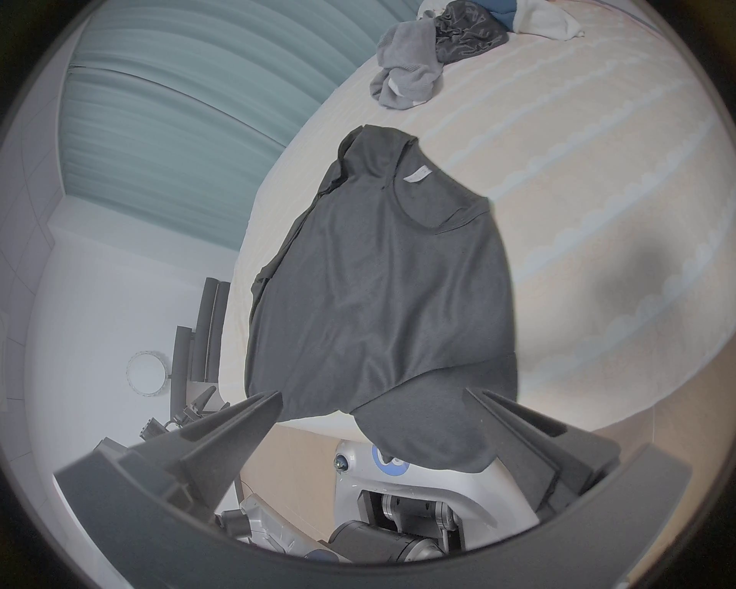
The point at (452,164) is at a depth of 0.19 m.
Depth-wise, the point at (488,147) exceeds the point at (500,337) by 0.04 m.
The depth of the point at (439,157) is 0.21 m.
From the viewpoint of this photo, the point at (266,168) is 1.40 m away.
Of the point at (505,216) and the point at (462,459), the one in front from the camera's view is the point at (462,459).
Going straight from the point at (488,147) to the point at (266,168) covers 1.83 m.
